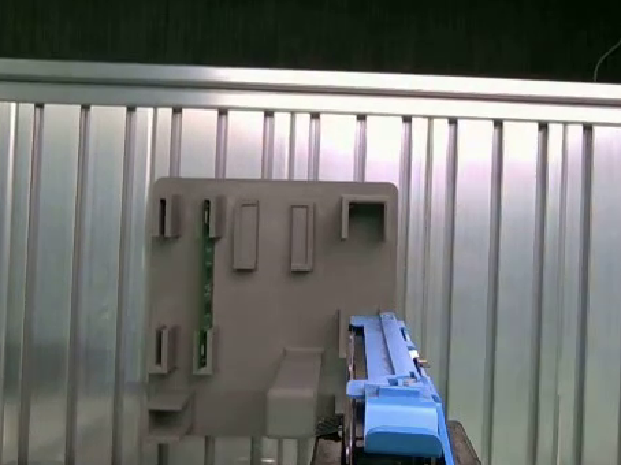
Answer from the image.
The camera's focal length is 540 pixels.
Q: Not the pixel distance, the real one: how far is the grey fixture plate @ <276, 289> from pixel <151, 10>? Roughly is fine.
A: Roughly 1.0 m.
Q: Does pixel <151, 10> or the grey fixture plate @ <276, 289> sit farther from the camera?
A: Pixel <151, 10>.
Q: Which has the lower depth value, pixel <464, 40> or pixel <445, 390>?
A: Pixel <445, 390>.
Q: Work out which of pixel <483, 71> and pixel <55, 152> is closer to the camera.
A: Pixel <55, 152>.
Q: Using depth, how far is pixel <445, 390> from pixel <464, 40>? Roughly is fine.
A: Roughly 1.0 m.
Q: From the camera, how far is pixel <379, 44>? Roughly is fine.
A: Roughly 1.2 m.
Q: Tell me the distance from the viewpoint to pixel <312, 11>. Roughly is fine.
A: Roughly 1.2 m.
